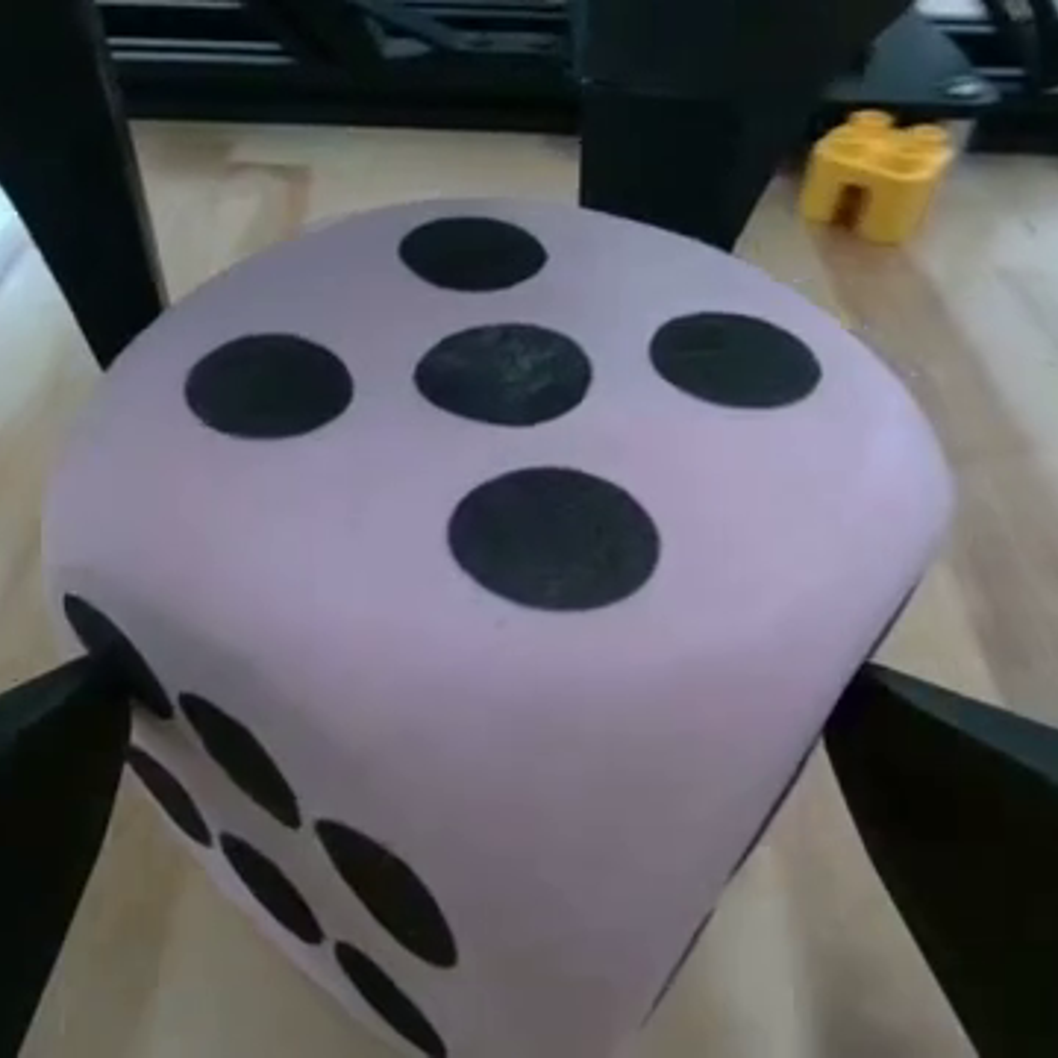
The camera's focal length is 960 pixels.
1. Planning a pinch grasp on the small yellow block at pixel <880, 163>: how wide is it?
3.4 cm
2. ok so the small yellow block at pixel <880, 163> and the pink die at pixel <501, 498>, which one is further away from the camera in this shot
The small yellow block
